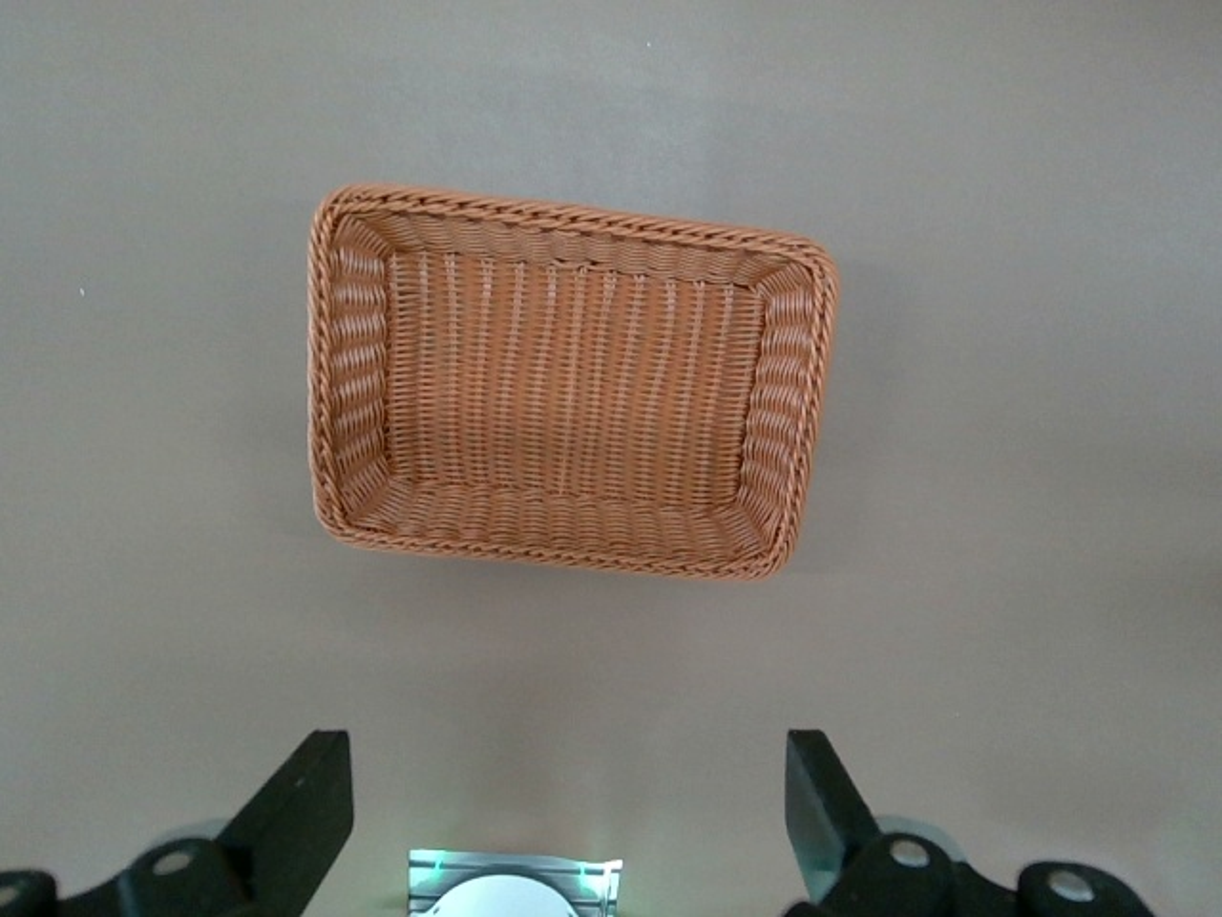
Query: width of the brown basket? A rough figure will do.
Result: 24 centimeters
Query: How big is the brown basket along its longest side? A rough figure will do.
Result: 34 centimeters
